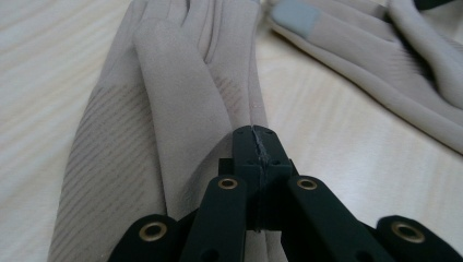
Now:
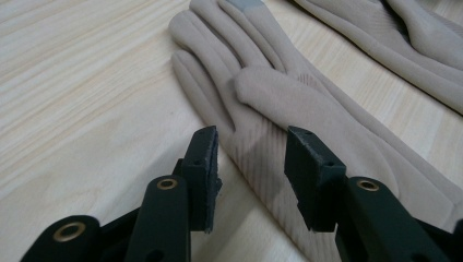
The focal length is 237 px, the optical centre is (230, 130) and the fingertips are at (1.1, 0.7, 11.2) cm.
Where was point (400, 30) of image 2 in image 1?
[425, 75]
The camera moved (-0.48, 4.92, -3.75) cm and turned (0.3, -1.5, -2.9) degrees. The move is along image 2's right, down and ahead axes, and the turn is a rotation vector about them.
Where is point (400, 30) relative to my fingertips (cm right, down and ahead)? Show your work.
Match in image 1: (425, 75)
Lens distortion: small
Corrected for the turn = (425, 75) rotated by (-0.3, 1.5, 2.9) degrees = (438, 85)
Parallax in y = 85 - 30 = 55 px
Pixels from centre = 85 - 130 = -45 px
Depth = (focal length * move down - pixels from centre * move ahead) / parallax = (237 * 4.92 - (-45) * (-3.75)) / 55 = (1166.04 - 168.75) / 55 = 997.29 / 55 = 18.1 cm
Right of the camera ~ 13.1 cm
Down from the camera ~ -7.8 cm
From the fingertips = (right, down, depth) - fingertips = (13.1, -7.8, 18.1) - (1.1, 0.7, 11.2) = (12.0, -8.5, 6.9) cm
Would closing now pinch that exact spot? no
